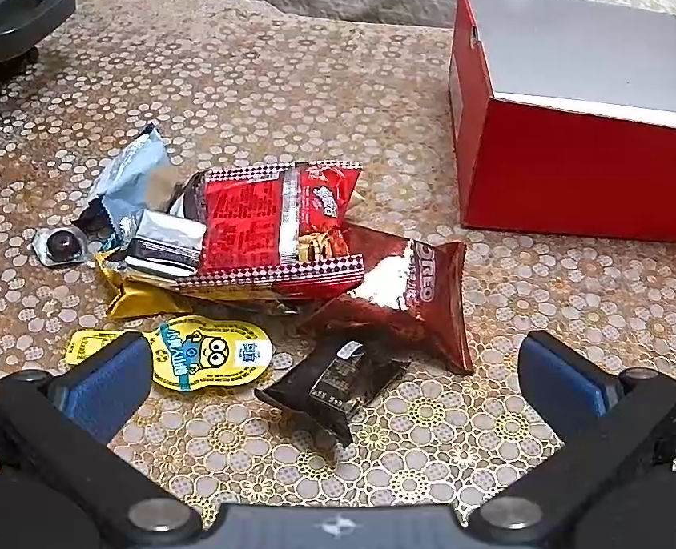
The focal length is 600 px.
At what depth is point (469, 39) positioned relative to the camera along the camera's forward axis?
42.6cm

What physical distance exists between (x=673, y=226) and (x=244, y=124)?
14.33 inches

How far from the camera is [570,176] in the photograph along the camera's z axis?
37.4 centimetres

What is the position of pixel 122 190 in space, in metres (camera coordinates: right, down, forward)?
(-0.138, -0.052, 0.365)

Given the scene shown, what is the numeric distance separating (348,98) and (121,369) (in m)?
0.469

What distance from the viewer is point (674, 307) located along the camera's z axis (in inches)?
14.55

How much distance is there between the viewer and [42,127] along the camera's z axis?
0.502 m

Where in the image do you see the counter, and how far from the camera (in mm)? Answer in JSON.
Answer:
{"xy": [263, 78], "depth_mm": 566}

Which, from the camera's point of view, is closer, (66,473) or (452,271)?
(66,473)

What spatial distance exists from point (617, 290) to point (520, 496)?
358 millimetres

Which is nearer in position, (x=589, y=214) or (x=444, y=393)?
(x=444, y=393)

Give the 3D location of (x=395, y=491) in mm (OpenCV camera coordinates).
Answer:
(28, 110, 289)

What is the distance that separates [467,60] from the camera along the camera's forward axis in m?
0.439

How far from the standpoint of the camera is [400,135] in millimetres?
502

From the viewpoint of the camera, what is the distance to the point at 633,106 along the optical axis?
0.543 metres

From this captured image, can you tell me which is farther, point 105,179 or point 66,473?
point 105,179

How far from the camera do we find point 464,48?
45.5cm

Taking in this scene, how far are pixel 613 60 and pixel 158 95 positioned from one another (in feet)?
1.460

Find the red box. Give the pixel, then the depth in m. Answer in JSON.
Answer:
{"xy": [624, 182], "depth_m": 0.371}
